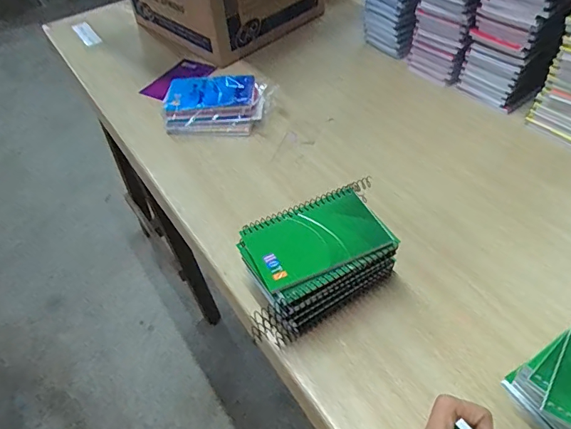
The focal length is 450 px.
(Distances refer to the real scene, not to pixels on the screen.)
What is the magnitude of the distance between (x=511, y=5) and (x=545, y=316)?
0.424 metres

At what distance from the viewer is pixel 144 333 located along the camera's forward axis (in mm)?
1570

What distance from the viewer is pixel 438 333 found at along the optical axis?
0.456 meters

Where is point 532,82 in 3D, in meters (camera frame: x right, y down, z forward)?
(0.358, -0.191, 0.654)

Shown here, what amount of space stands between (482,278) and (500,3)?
1.306 ft

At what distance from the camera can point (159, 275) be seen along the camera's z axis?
175.5 cm

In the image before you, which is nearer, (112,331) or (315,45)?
(315,45)

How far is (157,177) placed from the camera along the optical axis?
2.161 ft

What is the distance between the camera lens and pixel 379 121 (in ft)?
2.360

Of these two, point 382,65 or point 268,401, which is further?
point 268,401

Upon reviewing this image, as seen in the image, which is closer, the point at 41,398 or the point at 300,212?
the point at 300,212

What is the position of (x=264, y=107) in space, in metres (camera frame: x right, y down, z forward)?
(-0.033, -0.168, 0.711)

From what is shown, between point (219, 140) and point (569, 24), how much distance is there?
0.497 m

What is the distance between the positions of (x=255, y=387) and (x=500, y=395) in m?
1.056

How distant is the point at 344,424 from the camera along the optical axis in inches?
15.78

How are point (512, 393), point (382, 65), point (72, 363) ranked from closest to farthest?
1. point (512, 393)
2. point (382, 65)
3. point (72, 363)

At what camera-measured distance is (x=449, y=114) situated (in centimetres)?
72.9

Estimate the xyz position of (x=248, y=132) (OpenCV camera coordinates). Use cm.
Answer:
(-5.8, -12.7, 70.1)

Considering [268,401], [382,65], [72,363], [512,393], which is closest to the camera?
[512,393]

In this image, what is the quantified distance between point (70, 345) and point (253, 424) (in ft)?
2.330

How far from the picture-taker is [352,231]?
0.446 m

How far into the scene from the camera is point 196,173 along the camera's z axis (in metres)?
0.663

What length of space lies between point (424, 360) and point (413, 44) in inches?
22.60
